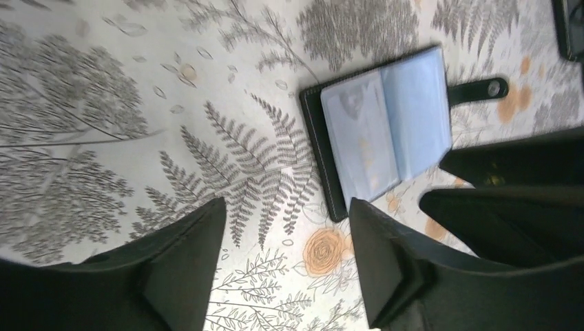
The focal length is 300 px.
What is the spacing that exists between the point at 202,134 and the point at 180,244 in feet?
0.308

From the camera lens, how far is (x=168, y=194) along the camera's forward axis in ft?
0.548

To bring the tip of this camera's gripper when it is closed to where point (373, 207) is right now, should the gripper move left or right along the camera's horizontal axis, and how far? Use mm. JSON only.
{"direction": "right", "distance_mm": 37}

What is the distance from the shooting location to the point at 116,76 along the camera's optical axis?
0.481 feet

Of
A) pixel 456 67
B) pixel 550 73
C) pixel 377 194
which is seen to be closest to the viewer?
pixel 377 194

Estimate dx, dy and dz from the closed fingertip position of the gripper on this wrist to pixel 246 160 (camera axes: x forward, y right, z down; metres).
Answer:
(0.039, -0.027, -0.024)

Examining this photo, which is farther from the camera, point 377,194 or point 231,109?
point 377,194

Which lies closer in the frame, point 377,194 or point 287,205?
point 287,205

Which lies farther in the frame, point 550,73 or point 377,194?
point 550,73

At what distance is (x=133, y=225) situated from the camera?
0.160 meters

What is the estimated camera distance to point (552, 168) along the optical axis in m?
0.146

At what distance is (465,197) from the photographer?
13.2 centimetres

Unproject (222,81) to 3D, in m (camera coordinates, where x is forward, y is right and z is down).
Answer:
(0.173, -0.042, -0.051)

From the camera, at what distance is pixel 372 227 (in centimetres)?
11.4

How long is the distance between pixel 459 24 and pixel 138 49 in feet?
0.916

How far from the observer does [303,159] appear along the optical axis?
0.210 meters

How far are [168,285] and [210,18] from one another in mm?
143

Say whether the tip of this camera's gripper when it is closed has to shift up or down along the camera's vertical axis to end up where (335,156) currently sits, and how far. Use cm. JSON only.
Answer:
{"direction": "up", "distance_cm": 2.8}

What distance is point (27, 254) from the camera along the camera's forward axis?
138mm

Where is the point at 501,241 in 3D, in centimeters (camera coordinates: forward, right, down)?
(13.0, 9.2, 3.2)

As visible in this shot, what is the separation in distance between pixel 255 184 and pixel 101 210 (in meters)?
0.086

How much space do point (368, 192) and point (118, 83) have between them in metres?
0.184

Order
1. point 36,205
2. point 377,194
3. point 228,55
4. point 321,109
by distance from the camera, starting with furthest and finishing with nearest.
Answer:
point 377,194, point 321,109, point 228,55, point 36,205

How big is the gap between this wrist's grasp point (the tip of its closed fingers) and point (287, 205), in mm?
60

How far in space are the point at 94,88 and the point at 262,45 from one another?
95 millimetres

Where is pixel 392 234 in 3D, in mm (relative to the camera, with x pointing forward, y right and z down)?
(96, 32, 21)

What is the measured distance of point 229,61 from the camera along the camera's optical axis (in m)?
0.174
